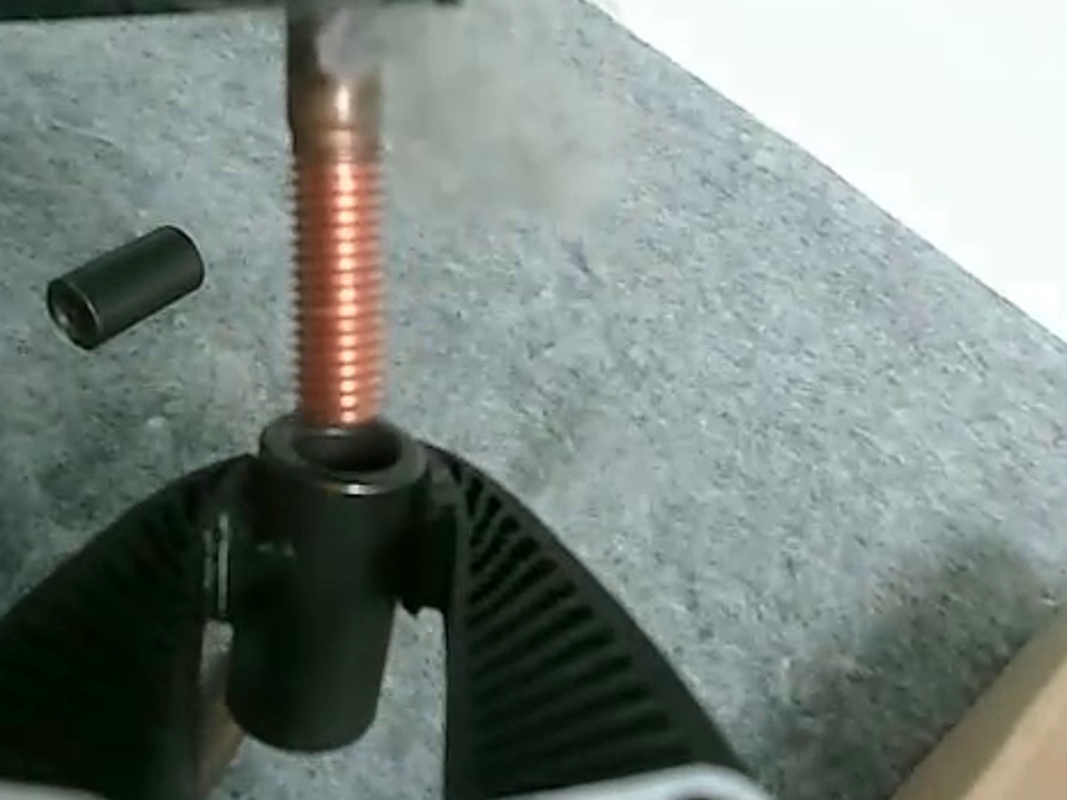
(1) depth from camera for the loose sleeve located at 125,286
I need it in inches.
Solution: 9.3 in
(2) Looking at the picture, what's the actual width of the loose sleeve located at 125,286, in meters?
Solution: 0.018 m
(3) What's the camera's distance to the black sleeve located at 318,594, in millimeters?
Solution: 115 mm
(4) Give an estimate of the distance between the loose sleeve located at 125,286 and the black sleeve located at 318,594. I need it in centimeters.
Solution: 13.7 cm
